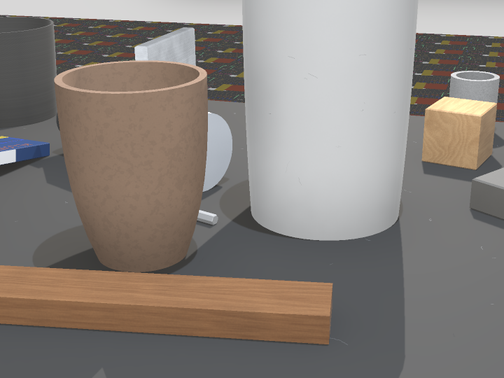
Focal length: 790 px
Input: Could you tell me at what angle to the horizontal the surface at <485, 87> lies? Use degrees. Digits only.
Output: 90
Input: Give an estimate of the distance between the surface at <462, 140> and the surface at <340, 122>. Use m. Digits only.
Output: 0.15
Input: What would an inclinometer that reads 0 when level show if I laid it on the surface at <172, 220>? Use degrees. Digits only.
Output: 79
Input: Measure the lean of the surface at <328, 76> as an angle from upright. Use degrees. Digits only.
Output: 1
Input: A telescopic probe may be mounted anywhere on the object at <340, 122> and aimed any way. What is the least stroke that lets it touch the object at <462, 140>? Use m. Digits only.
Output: 0.07
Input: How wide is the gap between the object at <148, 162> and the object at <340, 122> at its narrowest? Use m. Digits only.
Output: 0.03
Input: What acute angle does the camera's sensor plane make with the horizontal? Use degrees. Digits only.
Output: 69
